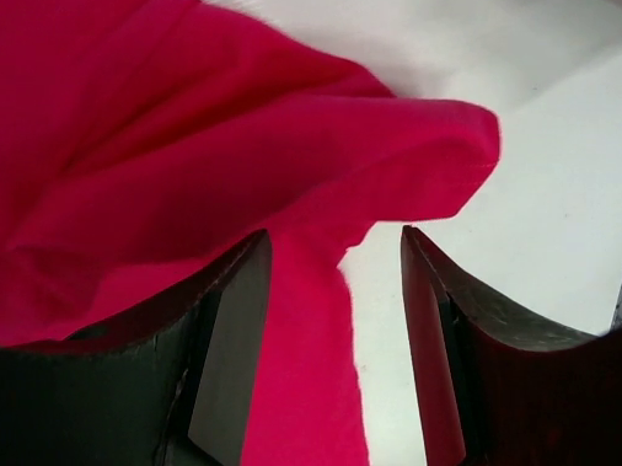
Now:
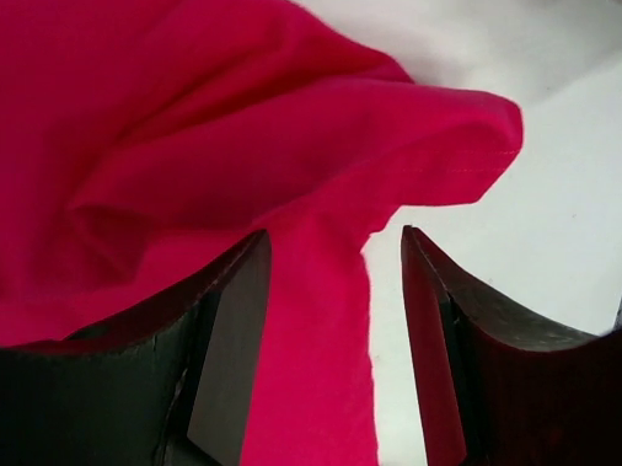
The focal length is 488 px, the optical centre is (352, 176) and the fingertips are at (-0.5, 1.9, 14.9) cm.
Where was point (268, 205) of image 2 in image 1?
[236, 227]
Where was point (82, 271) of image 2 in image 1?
[31, 309]
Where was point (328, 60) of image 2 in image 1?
[294, 74]
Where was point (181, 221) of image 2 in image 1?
[136, 252]
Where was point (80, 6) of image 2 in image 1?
[14, 31]
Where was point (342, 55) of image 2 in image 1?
[309, 68]
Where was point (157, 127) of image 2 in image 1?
[105, 155]
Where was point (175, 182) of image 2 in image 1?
[125, 213]
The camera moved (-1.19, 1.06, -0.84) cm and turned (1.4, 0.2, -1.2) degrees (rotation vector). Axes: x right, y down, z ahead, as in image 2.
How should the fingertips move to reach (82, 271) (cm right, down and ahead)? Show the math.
Match in image 1: (31, 309)
Lens distortion: small
Without the rotation = (31, 309) rotated by (-1.4, -0.2, 1.2) degrees = (23, 315)
Disparity in x = 23 - 82 = -59 px
Pixels from centre = 23 - 352 = -329 px
Depth = (focal length * move right - pixels from centre * move ahead) / disparity = (488 * (-1.19) - (-329) * (-0.84)) / (-59) = (-580.72 - 276.36) / (-59) = -857.08 / (-59) = 14.5 cm
Right of the camera = (x - centre x) * depth / focal length = (82 - 352) * 14.5 / 488 = -8.0 cm
Down from the camera = (y - centre y) * depth / focal length = (271 - 176) * 14.5 / 488 = 2.8 cm
Offset = (right, down, depth) - fingertips = (-8.0, 2.8, 14.5) - (-0.5, 1.9, 14.9) = (-7.5, 0.9, -0.4) cm
If I closed now, would that point be between the fingertips? no
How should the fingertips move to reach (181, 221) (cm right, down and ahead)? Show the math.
Match in image 1: (136, 252)
Lens distortion: small
Without the rotation = (136, 252) rotated by (-1.4, -0.2, 1.2) degrees = (131, 260)
Disparity in x = 131 - 181 = -50 px
Pixels from centre = 131 - 352 = -221 px
Depth = (focal length * move right - pixels from centre * move ahead) / disparity = (488 * (-1.19) - (-221) * (-0.84)) / (-50) = (-580.72 - 185.64) / (-50) = -766.36 / (-50) = 15.3 cm
Right of the camera = (x - centre x) * depth / focal length = (181 - 352) * 15.3 / 488 = -5.4 cm
Down from the camera = (y - centre y) * depth / focal length = (221 - 176) * 15.3 / 488 = 1.4 cm
Offset = (right, down, depth) - fingertips = (-5.4, 1.4, 15.3) - (-0.5, 1.9, 14.9) = (-4.9, -0.5, 0.4) cm
If I closed now, would that point be between the fingertips? maybe
